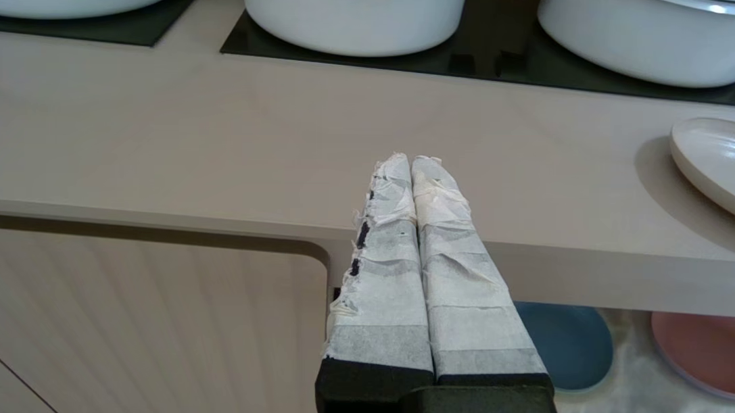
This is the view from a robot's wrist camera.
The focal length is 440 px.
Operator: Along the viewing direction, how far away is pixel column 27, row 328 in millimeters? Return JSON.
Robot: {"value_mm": 470}
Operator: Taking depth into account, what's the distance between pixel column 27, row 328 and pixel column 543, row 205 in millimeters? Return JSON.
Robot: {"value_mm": 543}
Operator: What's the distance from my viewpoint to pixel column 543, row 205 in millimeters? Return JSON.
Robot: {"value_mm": 396}
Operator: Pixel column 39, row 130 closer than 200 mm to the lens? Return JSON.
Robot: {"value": false}
